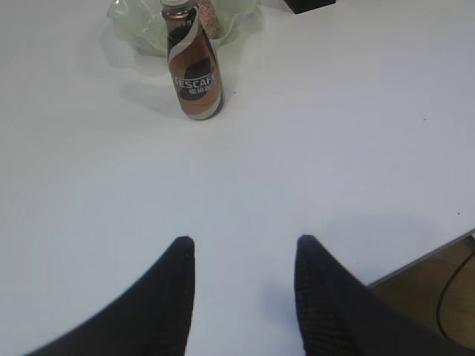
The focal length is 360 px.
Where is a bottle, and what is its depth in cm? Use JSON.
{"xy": [194, 66], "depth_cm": 39.6}
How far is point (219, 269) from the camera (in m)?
0.342
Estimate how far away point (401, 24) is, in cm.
53.5
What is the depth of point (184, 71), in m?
0.399
